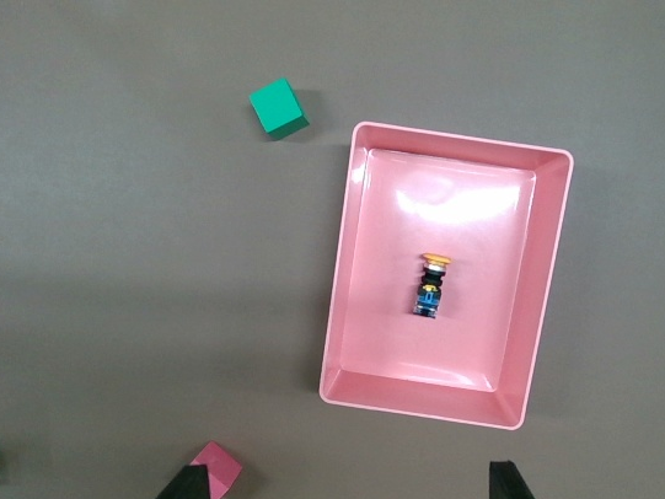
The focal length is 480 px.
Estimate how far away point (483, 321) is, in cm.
63.6
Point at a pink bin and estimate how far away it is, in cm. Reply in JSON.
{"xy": [475, 202], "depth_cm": 61.3}
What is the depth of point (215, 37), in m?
0.597
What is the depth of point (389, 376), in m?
0.652
